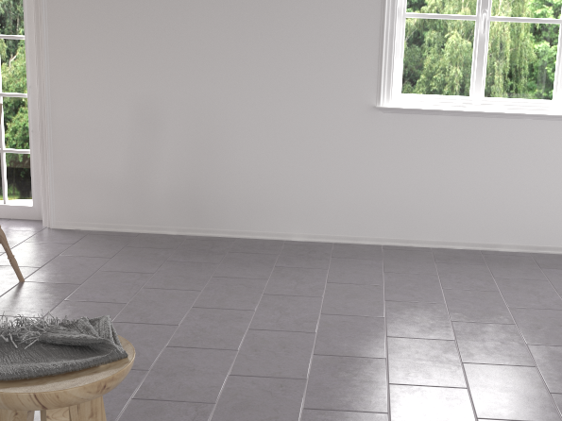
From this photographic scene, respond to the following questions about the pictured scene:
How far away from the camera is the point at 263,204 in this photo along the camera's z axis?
523cm

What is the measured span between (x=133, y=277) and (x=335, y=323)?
1.19 m

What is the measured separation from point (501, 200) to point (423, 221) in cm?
49

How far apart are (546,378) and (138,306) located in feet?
6.15

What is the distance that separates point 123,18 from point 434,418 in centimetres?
325

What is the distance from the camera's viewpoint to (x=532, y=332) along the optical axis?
371 centimetres

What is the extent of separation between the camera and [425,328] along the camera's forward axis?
3.74 meters

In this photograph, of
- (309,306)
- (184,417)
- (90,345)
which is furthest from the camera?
(309,306)

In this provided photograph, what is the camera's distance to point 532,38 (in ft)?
16.5

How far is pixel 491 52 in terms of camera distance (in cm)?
509

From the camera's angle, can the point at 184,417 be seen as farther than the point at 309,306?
No

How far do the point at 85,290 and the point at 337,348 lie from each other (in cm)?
140

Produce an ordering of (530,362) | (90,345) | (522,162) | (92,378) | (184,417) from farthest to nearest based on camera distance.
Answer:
(522,162) > (530,362) > (184,417) > (90,345) > (92,378)

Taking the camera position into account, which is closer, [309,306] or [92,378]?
[92,378]

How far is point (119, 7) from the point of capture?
5.07 metres

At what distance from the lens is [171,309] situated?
12.9 feet

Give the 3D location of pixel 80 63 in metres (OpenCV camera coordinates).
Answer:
(-1.20, -0.88, 5.17)

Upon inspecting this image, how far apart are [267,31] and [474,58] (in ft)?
4.16

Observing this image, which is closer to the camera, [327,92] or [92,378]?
[92,378]

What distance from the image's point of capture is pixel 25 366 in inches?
79.8

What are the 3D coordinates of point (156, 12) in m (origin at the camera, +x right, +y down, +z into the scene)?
(-0.73, -1.17, 5.05)

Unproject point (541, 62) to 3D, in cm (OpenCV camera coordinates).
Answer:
(160, -91, 507)

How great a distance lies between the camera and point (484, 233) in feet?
16.8
